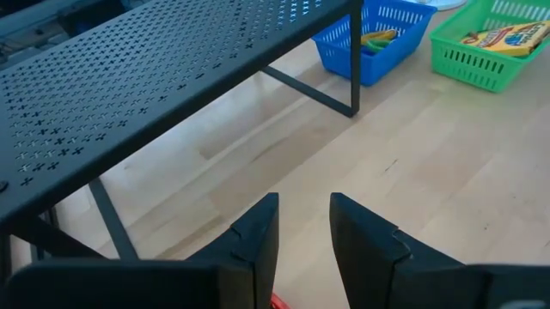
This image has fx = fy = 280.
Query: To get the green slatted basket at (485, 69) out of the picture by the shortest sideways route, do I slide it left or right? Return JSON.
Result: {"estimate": "right"}
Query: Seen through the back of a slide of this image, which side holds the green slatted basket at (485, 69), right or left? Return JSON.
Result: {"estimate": "left"}
